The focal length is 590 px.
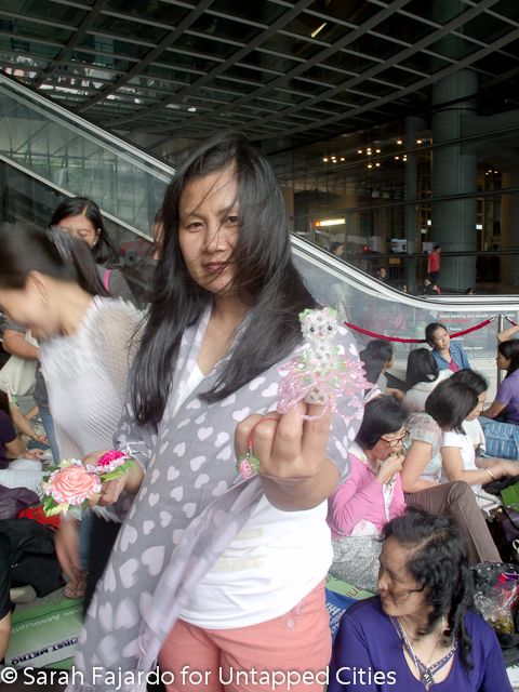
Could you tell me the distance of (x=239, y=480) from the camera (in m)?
0.98

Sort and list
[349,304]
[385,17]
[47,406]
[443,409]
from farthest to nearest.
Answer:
[385,17]
[349,304]
[443,409]
[47,406]

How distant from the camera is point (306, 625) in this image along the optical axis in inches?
44.9

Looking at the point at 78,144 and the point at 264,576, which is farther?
the point at 78,144

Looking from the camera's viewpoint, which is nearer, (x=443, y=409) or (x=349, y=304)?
(x=443, y=409)

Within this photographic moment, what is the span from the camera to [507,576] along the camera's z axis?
2607 mm

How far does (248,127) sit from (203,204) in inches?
900

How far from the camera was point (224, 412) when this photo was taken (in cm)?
105

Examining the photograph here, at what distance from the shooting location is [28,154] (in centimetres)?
835

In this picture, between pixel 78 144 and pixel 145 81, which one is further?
pixel 145 81

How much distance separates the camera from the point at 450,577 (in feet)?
6.00

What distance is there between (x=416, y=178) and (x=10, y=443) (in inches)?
720

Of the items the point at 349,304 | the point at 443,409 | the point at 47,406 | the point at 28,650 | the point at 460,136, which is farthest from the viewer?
the point at 460,136

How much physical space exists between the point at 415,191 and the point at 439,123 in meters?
2.35

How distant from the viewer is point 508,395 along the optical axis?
5086mm

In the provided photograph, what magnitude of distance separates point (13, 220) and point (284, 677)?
27.6 feet

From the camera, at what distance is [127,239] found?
8.23 meters

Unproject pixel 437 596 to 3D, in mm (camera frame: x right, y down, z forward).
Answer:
(539, 758, 1776)

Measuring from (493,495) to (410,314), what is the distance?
12.8 feet

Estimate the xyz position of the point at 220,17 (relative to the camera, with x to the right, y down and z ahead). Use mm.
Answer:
(-1008, -8385, 14984)

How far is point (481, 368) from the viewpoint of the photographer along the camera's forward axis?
7.30 metres

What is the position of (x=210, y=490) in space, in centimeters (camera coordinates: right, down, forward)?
(-9, 25, 103)

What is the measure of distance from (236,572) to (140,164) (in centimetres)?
747
